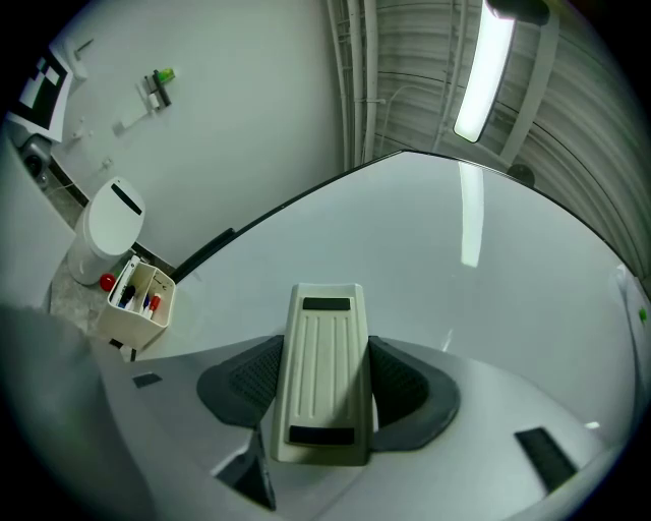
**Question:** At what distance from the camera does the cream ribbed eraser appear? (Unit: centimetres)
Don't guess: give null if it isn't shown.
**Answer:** 7.7 centimeters

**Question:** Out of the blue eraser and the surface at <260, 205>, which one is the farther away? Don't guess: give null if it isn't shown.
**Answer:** null

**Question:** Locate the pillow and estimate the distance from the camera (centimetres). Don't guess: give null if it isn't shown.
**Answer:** null

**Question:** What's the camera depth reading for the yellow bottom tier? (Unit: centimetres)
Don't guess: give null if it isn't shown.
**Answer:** null

